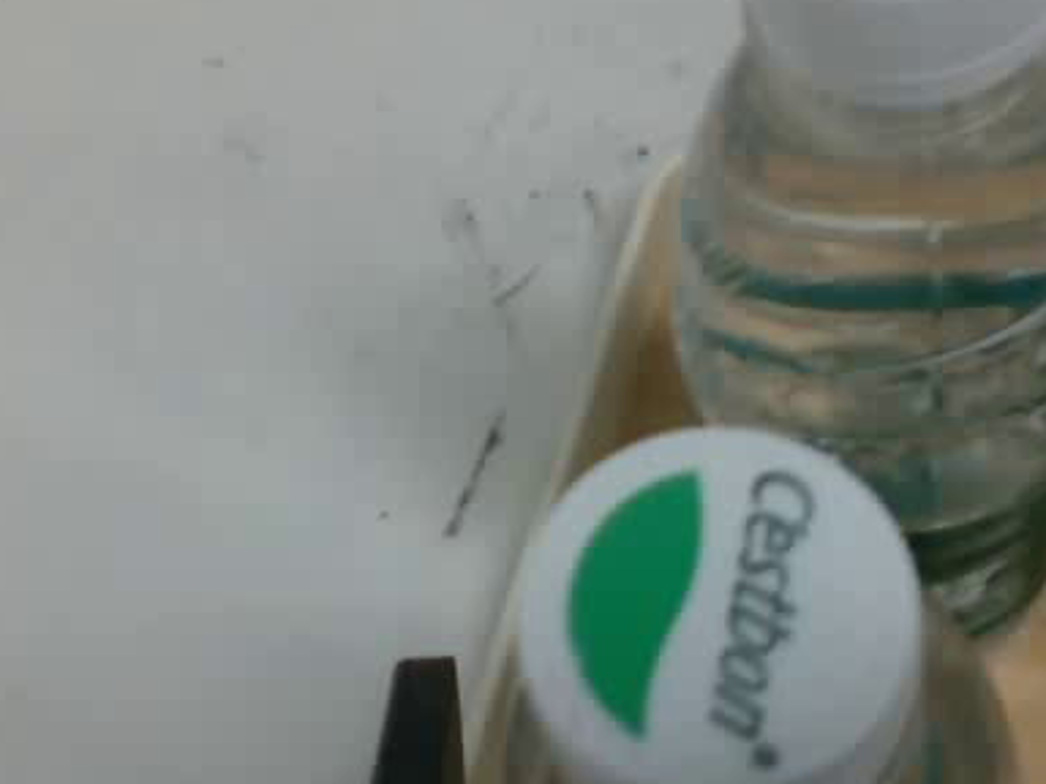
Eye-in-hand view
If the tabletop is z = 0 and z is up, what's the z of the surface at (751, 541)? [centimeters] Its height is 19.3 cm.
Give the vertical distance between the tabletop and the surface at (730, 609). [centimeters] It's 19.4 cm up.
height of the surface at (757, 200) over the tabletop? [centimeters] Its height is 15.6 cm.
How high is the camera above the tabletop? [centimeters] It's 31.5 cm up.
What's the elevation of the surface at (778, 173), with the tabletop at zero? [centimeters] Its height is 16.1 cm.
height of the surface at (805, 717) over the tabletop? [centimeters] Its height is 19.2 cm.
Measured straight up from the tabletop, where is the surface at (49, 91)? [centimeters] Its height is 0.0 cm.
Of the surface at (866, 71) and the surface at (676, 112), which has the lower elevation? The surface at (676, 112) is lower.
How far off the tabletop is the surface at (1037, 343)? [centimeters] Its height is 13.9 cm.
